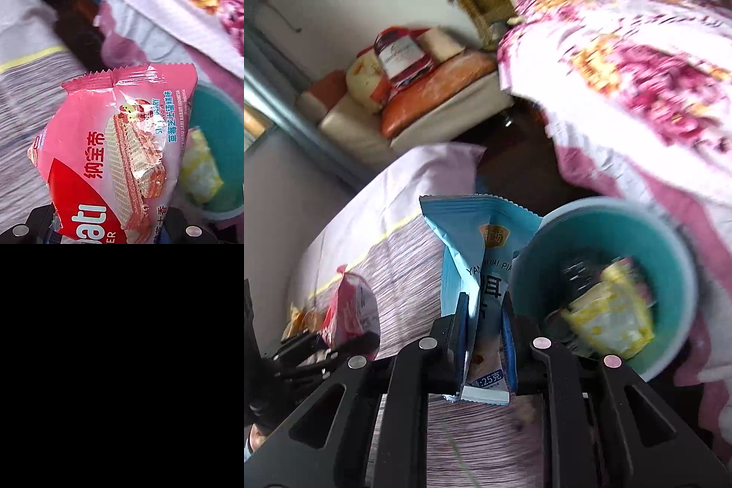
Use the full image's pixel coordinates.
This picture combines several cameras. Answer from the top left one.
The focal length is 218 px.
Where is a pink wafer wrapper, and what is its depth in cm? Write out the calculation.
Position in the image: (114, 151)
Endpoints: (41, 132), (179, 168)
Apparent size = sqrt((179 - 41)^2 + (168 - 132)^2) = 143 px
True size: about 6.4 cm
Distance = focal length * true size / apparent size = 218 * 6.4 / 143 = 9.8 cm
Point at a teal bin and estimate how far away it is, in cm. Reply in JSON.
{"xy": [221, 119], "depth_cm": 37.8}
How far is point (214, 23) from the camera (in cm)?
33.7
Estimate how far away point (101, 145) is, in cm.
9.2
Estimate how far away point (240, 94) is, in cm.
37.9
